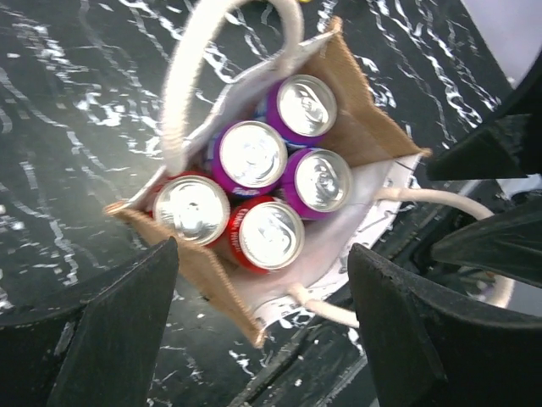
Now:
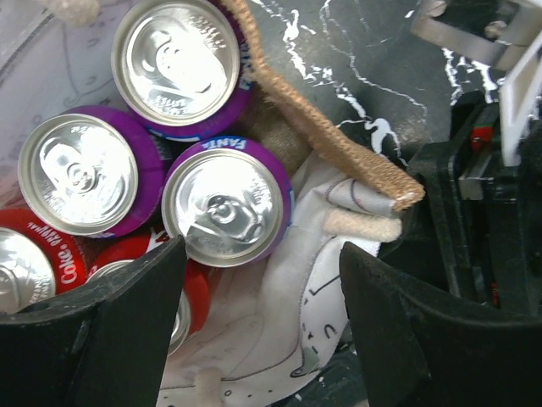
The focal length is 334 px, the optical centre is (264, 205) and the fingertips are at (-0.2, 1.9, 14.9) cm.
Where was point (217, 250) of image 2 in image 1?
[318, 202]
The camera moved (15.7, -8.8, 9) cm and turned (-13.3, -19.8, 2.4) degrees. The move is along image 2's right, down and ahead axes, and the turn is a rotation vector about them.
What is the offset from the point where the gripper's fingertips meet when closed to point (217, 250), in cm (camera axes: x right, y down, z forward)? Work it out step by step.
In image 1: (318, 202)
Lens distortion: small
Corrected for the turn = (318, 202) rotated by (13.3, 19.8, -2.4) degrees = (452, 111)
Shift in x = 452 - 217 = 235 px
Pixels from centre = 452 - 264 = 188 px
Depth = (focal length * move right - pixels from centre * move ahead) / shift = (334 * 15.7 - 188 * 9) / 235 = (5243.8 - 1692) / 235 = 3551.8 / 235 = 15.1 cm
Right of the camera = (x - centre x) * depth / focal length = (217 - 264) * 15.1 / 334 = -2.1 cm
Down from the camera = (y - centre y) * depth / focal length = (250 - 205) * 15.1 / 334 = 2.0 cm
From the fingertips = (right, down, depth) - fingertips = (-2.1, 2.0, 15.1) - (-0.2, 1.9, 14.9) = (-1.9, 0.1, 0.2) cm
Between the fingers? yes
